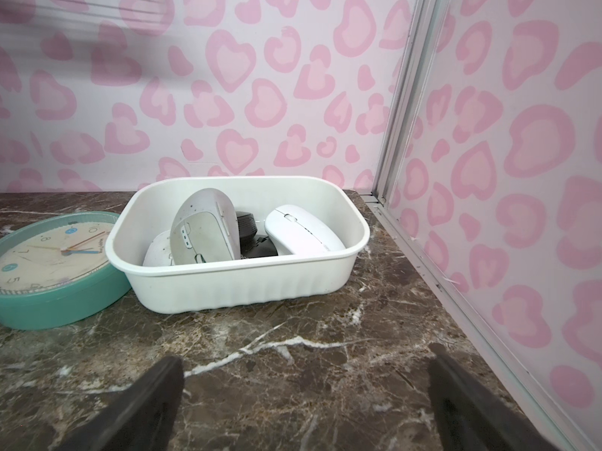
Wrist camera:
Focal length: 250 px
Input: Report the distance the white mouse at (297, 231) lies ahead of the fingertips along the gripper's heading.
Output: ~18.1 centimeters
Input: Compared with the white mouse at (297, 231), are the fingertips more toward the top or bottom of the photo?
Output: bottom
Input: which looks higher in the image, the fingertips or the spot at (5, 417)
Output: the fingertips
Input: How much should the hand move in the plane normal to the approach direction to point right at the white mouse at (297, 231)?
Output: left: 0.6 centimeters, then down: 4.1 centimeters
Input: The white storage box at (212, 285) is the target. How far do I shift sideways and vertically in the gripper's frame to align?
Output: left: 7.8 centimeters, then down: 5.3 centimeters
